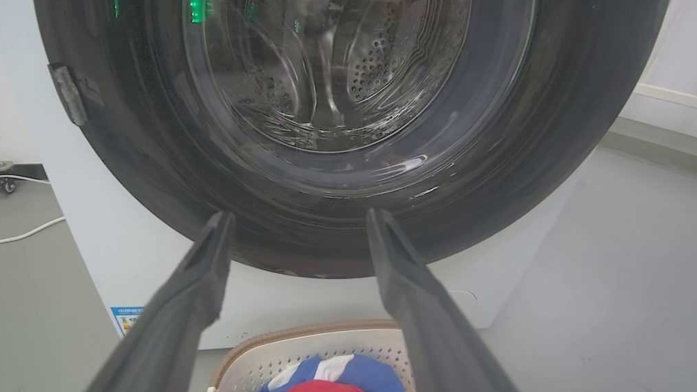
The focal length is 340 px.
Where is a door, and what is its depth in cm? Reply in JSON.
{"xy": [122, 139], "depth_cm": 28.3}
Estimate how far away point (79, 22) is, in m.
0.233
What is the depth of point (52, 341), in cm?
56.1
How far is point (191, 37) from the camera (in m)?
0.287
